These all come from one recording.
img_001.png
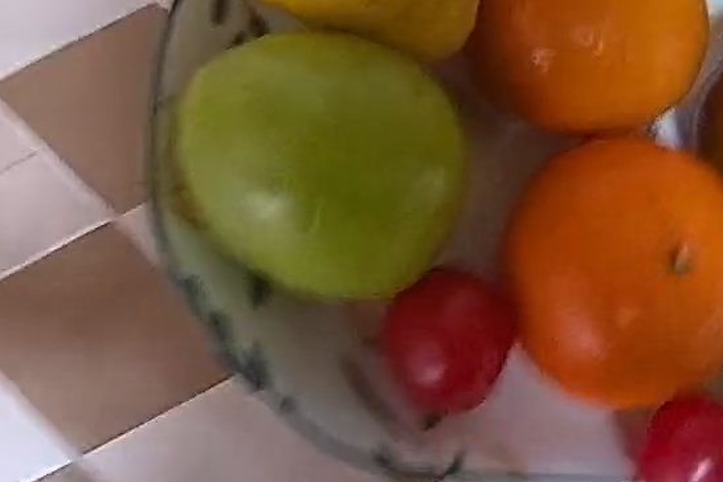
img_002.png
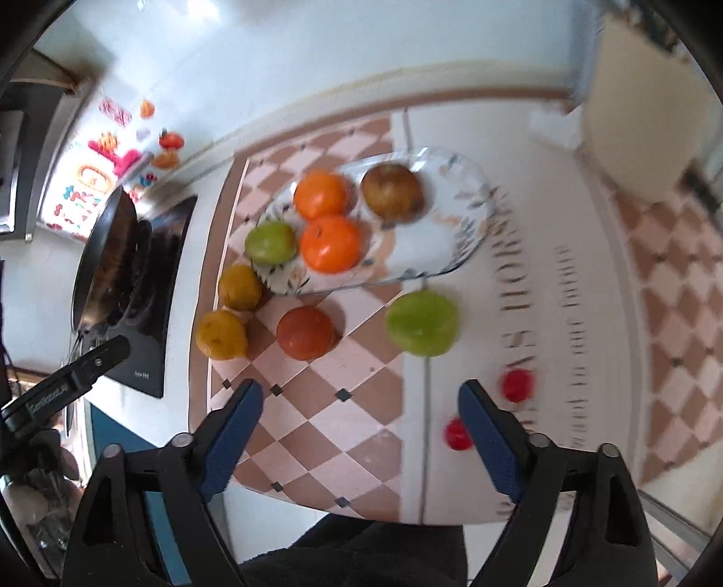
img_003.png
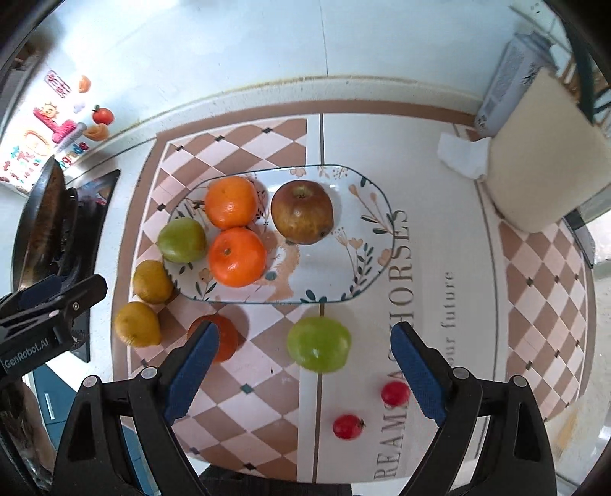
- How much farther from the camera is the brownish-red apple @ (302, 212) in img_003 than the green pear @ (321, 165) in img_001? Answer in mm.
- 67 millimeters.
